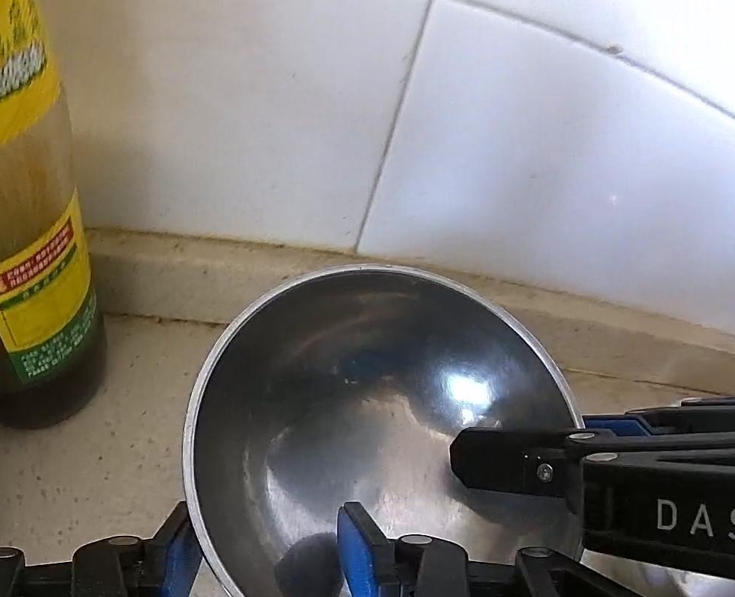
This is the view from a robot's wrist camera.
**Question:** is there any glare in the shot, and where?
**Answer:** yes, a bright reflection inside the bowl

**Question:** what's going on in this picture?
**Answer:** black and blue robot grippers are at a shiny metal bowl on a speckled counter, with a yellow-labelled bottle to the left and white tiles behind.

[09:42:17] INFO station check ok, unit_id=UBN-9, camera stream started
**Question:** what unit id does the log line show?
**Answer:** the unit id is UBN-9.

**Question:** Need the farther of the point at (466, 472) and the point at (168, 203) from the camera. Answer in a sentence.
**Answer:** Depth comparison of the point at (466, 472) and the point at (168, 203): the farther is the point at (168, 203).

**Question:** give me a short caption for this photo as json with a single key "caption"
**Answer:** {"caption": "robot grippers at a metal bowl on a kitchen counter"}

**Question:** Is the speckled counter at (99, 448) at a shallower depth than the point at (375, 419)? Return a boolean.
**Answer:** false

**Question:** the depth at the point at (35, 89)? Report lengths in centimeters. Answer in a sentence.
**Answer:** The point at (35, 89) is at a depth of 12.7 centimeters.

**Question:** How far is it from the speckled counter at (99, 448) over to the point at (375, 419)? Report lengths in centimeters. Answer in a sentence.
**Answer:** Measured in 3D, the distance from the speckled counter at (99, 448) to the point at (375, 419) is 13.1 centimeters.

